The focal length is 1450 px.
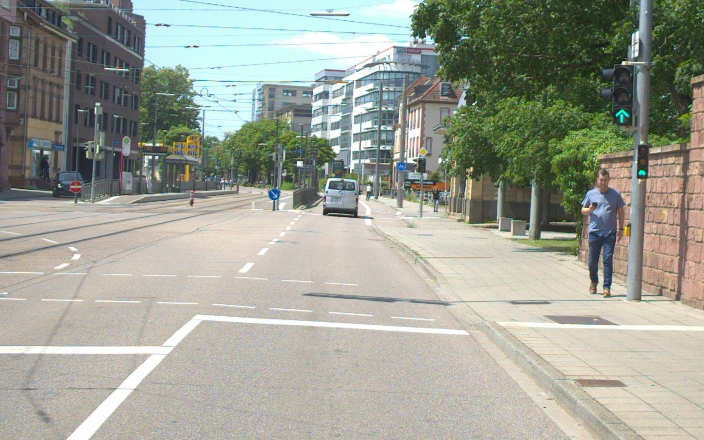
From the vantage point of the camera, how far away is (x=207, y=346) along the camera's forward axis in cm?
1263

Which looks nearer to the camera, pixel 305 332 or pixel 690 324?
pixel 305 332

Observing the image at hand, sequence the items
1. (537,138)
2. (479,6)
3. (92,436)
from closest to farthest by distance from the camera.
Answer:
(92,436) < (479,6) < (537,138)

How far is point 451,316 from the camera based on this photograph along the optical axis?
16860 mm

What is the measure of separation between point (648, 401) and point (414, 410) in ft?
5.03

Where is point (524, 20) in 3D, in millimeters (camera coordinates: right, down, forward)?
(3615, -4140, 30331)

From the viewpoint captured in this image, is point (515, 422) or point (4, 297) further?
point (4, 297)

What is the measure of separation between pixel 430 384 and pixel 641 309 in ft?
25.2

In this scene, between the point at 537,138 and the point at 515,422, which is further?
the point at 537,138

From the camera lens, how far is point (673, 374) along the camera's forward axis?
35.9ft

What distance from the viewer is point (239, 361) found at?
11735mm

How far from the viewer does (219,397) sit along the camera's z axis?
9846 mm

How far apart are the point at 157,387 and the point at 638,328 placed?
6596mm

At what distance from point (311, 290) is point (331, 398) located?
9.46 m

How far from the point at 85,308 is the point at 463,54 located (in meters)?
19.6

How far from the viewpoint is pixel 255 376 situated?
35.6ft

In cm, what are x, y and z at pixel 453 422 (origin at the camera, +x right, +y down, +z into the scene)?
(64, 126, 912)

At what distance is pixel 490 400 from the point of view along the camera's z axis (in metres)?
10.3

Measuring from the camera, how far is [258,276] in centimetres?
2150

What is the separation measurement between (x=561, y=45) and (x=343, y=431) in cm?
2543

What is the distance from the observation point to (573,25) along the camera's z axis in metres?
30.3

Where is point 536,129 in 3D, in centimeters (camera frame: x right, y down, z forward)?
(585, -286, 4608)

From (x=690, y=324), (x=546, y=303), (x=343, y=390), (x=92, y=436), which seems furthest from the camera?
(x=546, y=303)
